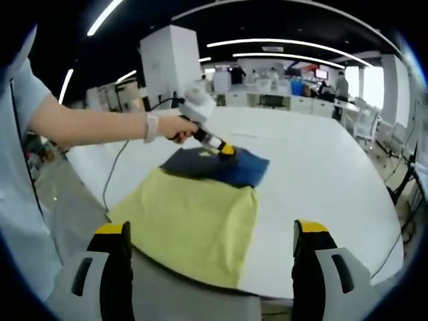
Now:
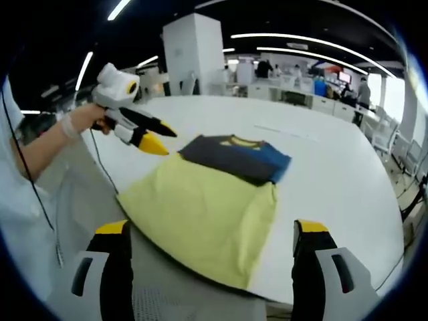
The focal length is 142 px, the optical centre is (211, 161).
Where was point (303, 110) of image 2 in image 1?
[281, 112]
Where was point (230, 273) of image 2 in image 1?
[219, 275]
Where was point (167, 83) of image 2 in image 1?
[146, 97]
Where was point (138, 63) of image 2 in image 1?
[117, 79]
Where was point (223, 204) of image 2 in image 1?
[206, 212]
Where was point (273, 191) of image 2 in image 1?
[253, 195]
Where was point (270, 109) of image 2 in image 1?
[247, 115]
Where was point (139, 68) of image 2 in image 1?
[118, 84]
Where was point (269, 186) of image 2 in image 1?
[248, 191]
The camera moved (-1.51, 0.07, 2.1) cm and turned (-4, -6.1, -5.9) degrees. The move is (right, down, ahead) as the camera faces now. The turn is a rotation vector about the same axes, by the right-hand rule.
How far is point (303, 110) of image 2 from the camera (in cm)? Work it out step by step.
In image 1: (281, 112)
Lens distortion: too large to triangulate
Depth ≈ 84.2 cm
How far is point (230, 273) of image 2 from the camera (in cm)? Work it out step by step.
In image 1: (219, 275)
Lens distortion: too large to triangulate
Depth ≈ 16.9 cm
